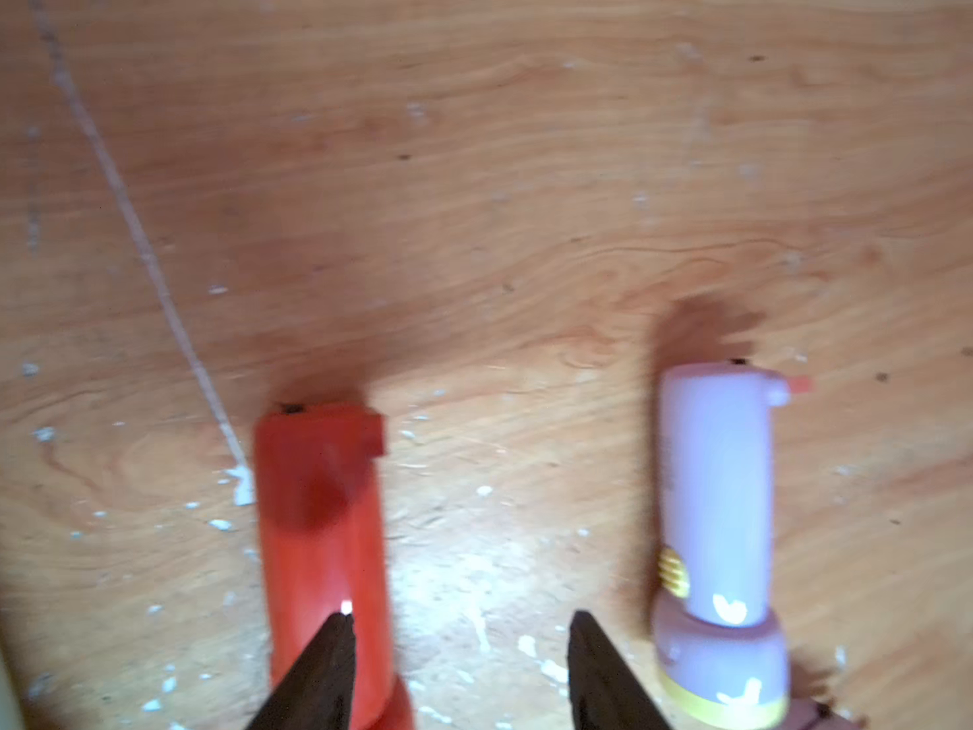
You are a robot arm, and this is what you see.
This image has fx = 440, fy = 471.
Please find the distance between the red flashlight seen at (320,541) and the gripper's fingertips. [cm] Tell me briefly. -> 4.9 centimeters from the fingertips.
